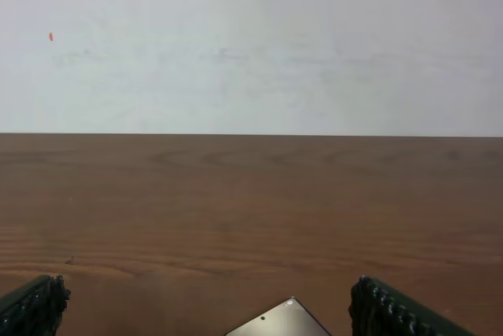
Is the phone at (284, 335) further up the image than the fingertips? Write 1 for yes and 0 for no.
0

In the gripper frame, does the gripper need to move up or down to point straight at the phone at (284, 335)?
down

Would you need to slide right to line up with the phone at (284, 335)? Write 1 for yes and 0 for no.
1

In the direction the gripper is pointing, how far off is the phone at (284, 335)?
4.1 in

